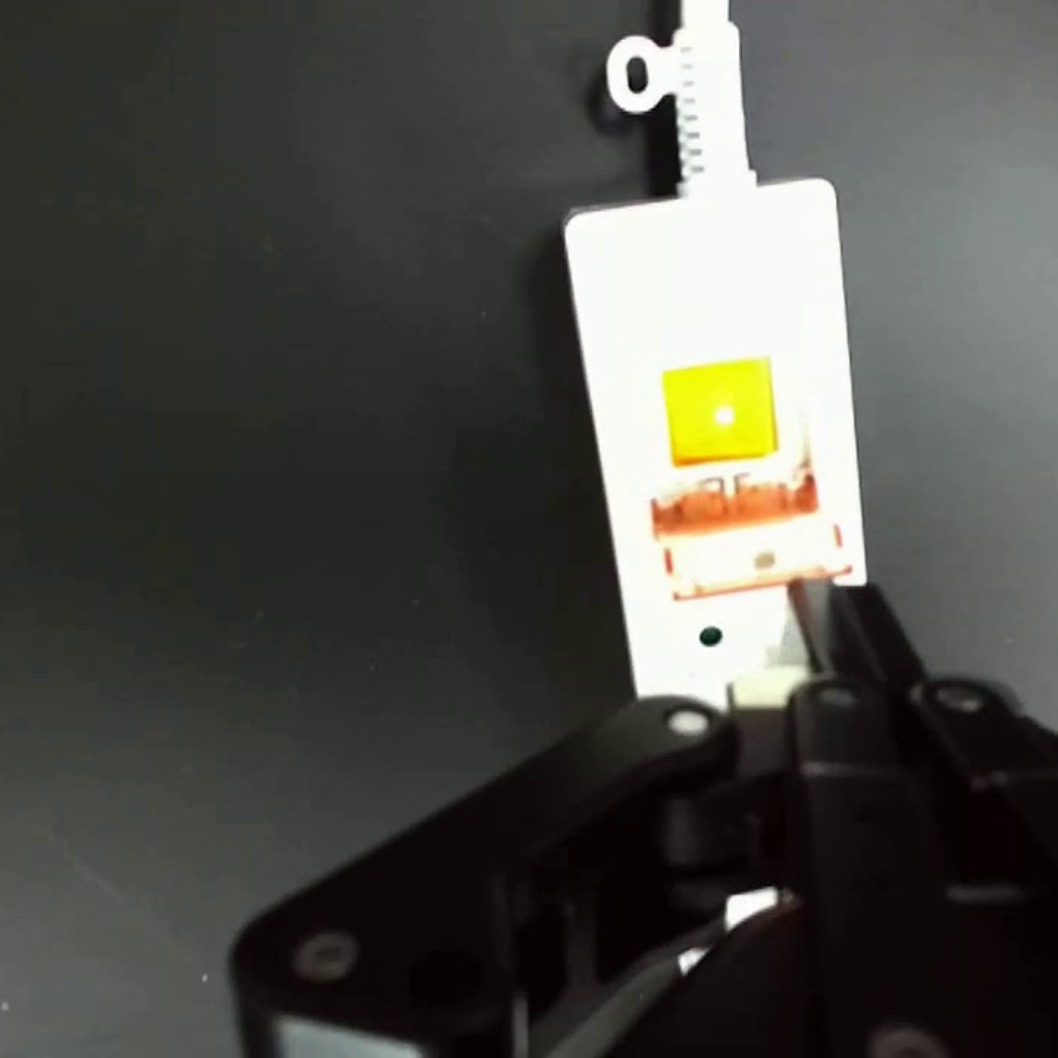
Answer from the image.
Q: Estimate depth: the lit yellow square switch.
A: The depth is 21 cm.
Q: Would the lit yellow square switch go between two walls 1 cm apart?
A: nope
